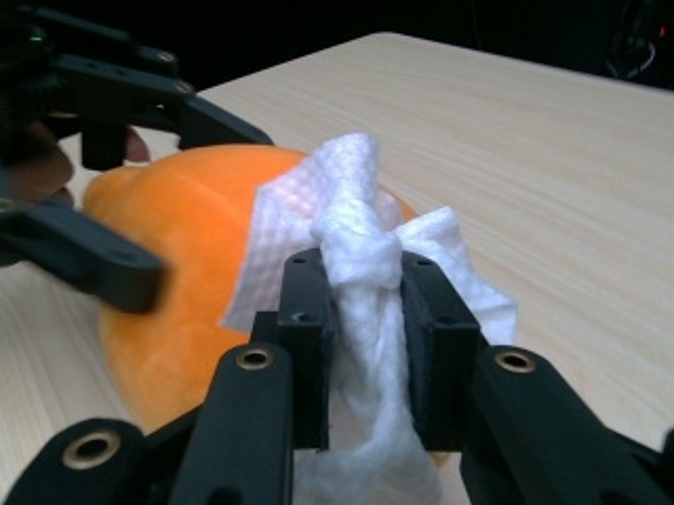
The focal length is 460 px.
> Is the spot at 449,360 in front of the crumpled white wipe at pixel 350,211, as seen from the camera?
yep
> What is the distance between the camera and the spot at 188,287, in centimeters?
11.1 centimeters
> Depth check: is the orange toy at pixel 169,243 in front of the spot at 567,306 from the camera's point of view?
yep
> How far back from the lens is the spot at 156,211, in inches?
5.1 inches
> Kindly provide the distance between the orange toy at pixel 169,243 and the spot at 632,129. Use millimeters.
406 millimeters
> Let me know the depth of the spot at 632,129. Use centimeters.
38.9 centimeters
